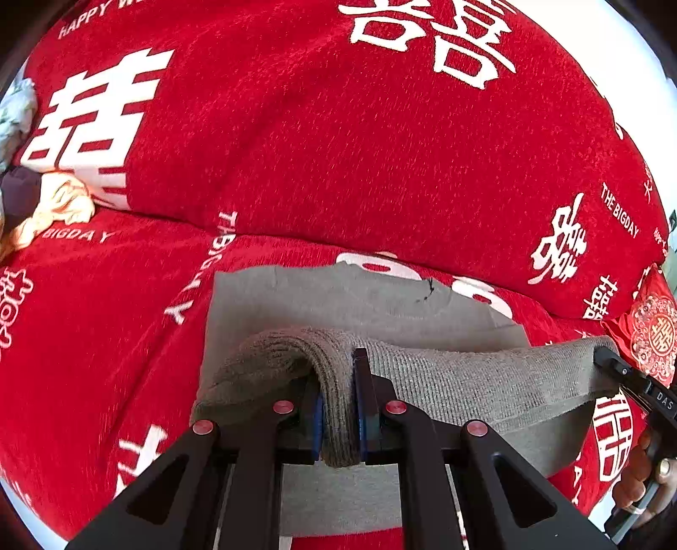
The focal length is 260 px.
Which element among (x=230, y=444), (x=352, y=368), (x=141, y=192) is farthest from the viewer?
(x=141, y=192)

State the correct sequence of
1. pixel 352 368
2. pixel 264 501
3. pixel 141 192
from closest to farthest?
1. pixel 264 501
2. pixel 352 368
3. pixel 141 192

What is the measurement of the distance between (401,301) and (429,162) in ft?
0.620

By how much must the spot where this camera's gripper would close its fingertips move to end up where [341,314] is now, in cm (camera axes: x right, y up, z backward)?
(0.1, 0.4, -17.2)

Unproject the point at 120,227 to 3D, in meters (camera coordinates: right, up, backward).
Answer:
(-0.359, 0.099, -0.305)

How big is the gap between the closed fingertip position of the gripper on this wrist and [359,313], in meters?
0.182

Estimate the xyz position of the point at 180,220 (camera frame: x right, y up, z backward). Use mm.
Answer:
(-267, 113, -365)

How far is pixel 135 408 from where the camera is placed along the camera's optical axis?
17.8 centimetres

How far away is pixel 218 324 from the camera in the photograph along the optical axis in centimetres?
24.6

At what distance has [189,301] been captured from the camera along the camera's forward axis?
27.9cm

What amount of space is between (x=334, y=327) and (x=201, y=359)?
0.149 meters

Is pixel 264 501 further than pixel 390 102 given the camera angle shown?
No

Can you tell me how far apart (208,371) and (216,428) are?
16.8cm

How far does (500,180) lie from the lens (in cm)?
30.2

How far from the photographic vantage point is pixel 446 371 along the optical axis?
0.133m

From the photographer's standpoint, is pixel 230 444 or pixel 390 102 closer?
pixel 230 444

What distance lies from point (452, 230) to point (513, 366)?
24.8 cm

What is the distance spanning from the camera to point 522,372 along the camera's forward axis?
0.469 feet

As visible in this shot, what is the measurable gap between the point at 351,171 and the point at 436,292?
21.7 centimetres

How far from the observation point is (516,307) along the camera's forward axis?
17.20 inches

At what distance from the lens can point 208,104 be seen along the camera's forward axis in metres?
0.241

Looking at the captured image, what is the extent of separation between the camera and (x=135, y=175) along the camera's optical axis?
10.27 inches

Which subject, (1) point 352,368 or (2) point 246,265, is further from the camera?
(2) point 246,265

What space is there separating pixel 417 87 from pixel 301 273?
285mm

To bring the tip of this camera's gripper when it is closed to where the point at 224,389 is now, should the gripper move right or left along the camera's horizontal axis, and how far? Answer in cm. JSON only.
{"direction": "left", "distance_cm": 5.6}

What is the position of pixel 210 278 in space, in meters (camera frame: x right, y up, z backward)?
(-0.168, 0.012, -0.306)

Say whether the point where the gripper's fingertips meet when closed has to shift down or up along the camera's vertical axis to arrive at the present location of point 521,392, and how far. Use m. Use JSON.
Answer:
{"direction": "down", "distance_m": 0.032}
